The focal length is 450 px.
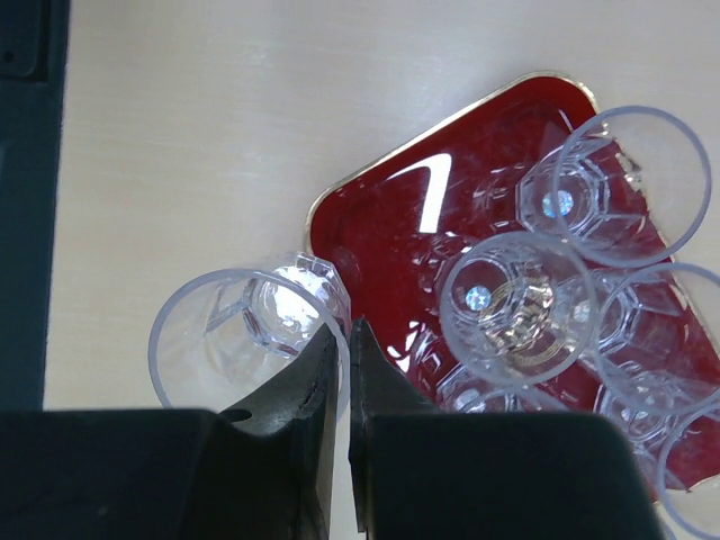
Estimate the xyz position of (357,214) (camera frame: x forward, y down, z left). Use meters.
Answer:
(0.246, -0.032, 0.003)

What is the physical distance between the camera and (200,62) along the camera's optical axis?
244 mm

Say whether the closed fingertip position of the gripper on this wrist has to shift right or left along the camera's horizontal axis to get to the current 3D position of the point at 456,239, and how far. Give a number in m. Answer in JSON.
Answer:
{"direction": "right", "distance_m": 0.057}

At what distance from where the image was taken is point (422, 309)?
25.1 cm

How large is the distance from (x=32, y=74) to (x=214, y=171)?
11.4 cm

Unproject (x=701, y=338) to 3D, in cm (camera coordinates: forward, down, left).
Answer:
(24.4, 3.6, -18.8)

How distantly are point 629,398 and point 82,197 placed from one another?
1.078ft

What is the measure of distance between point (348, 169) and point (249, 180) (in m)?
0.056

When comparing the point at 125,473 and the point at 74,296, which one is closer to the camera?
the point at 125,473

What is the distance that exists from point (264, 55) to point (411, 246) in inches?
5.22

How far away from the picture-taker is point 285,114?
0.245 meters

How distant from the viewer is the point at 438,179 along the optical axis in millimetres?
244

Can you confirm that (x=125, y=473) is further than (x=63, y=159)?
No

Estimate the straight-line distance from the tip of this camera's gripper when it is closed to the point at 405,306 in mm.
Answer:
106

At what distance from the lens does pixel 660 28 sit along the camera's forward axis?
0.780ft

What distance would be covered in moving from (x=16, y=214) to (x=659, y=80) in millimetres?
369

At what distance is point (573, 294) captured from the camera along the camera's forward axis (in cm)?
24.6

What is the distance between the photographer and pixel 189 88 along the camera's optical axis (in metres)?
0.245

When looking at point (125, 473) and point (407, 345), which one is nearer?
point (125, 473)

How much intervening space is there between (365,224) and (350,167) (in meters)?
0.033

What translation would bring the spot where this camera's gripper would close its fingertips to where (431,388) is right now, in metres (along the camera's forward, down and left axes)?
(0.102, 0.046, -0.044)

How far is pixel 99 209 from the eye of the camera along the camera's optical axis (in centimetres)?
25.2

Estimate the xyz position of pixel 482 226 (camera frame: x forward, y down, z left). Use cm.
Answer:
(24.6, -2.6, -6.6)

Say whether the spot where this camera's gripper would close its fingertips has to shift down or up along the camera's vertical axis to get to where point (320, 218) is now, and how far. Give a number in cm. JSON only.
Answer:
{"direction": "up", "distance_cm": 4.9}

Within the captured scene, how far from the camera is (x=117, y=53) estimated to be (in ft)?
0.803
